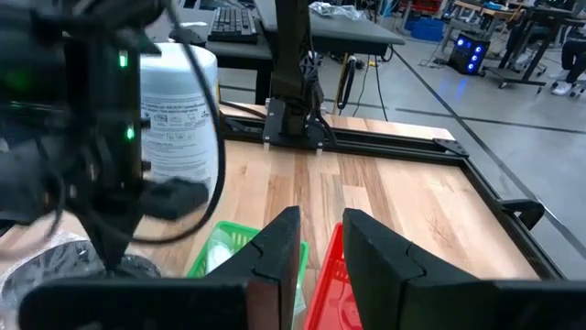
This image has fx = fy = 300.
> What is the distance between the camera and the surface at column 462, row 113? (Unit: inches) Leave out the unit.
128.9
> Which object has the greater depth, the surface at column 449, row 164 or the surface at column 121, row 33?
surface at column 449, row 164
> Of the surface at column 361, row 231 and the surface at column 472, row 91, is the latter farther from the camera?
yes
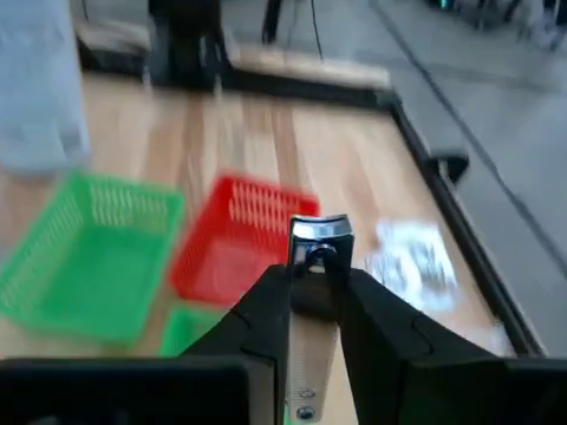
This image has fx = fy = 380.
> What is the distance between the camera and the surface at column 429, row 108? (Unit: inches) Leave out the unit.
109.1
> Which object has the greater depth, the surface at column 338, row 207 or the surface at column 494, row 170?
surface at column 494, row 170
> Of the surface at column 529, row 340 and the surface at column 299, row 165, is the latter farther from the camera?
yes
